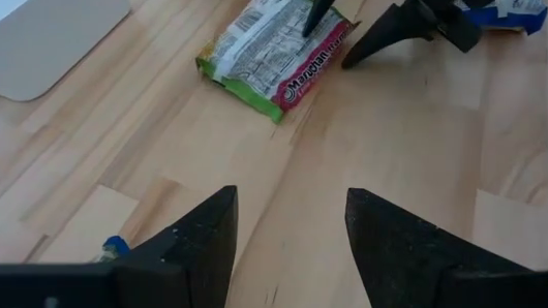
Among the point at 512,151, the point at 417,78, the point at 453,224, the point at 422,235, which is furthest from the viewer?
the point at 417,78

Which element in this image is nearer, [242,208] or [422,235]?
[422,235]

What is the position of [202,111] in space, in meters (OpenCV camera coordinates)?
(-0.066, -0.040, 0.307)

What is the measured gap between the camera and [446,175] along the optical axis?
0.257m

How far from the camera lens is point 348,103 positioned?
0.301 meters

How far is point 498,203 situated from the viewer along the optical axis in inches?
9.55

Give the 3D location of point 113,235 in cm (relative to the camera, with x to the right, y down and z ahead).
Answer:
(-12.0, 6.0, 24.7)

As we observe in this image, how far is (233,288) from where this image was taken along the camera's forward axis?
8.72 inches

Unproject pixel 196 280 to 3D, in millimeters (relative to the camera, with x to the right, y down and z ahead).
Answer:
(-15, 24, 63)

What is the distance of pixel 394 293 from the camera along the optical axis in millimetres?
77

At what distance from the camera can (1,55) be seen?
0.285m

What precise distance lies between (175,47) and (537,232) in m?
0.357

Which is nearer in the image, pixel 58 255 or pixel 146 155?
pixel 58 255

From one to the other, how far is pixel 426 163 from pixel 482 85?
10.6 centimetres

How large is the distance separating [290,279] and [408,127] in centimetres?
15.9

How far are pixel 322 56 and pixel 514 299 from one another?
0.926ft

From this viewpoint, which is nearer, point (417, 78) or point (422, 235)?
point (422, 235)

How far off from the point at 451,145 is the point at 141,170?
0.254m

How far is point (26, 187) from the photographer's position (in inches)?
10.75

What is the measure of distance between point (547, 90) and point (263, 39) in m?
0.256

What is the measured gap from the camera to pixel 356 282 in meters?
0.219

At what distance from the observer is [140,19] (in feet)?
1.290

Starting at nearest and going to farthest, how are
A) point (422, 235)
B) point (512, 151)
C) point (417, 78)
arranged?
point (422, 235), point (512, 151), point (417, 78)
